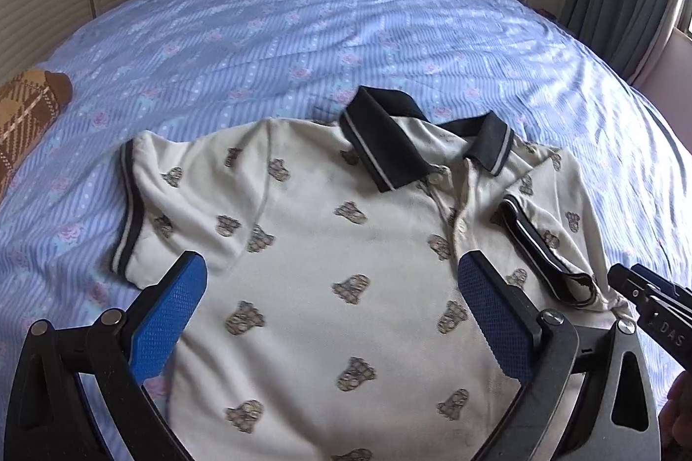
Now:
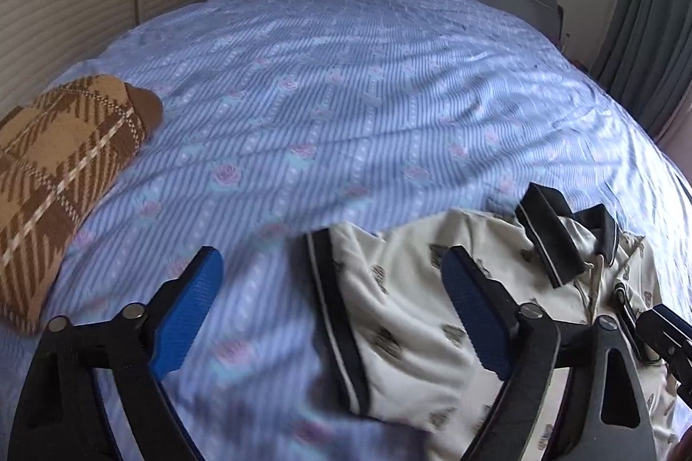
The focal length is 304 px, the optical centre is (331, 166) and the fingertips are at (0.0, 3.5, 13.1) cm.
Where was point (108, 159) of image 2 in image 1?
[29, 123]
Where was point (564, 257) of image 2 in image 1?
[397, 158]
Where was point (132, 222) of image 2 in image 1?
[42, 162]
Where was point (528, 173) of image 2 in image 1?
[376, 83]
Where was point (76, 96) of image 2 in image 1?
[13, 86]
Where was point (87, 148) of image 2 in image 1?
[16, 117]
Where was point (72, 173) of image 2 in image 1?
[5, 134]
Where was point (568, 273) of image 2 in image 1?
[405, 176]
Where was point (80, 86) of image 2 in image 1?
[17, 79]
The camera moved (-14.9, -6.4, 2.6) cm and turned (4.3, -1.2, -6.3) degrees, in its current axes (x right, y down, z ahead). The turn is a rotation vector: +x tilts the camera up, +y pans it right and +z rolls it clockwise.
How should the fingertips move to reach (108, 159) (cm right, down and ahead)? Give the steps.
Match in image 1: (29, 123)
Lens distortion: too large to triangulate
Depth by eye ~ 19.5 cm
Right of the camera ~ -17.8 cm
Down from the camera ~ -0.6 cm
Offset = (right, down, depth) - fingertips = (-17.8, -0.6, 19.5) - (0.0, 3.5, 13.1) = (-17.8, -4.1, 6.4) cm
Would closing now pinch that exact spot? no
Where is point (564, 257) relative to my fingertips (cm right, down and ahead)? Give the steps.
Match in image 1: (397, 158)
Lens distortion: too large to triangulate
Depth by eye ~ 19.8 cm
Right of the camera ~ 20.2 cm
Down from the camera ~ 7.9 cm
Offset = (right, down, depth) - fingertips = (20.2, 7.9, 19.8) - (0.0, 3.5, 13.1) = (20.2, 4.4, 6.7) cm
Would closing now pinch that exact spot? no
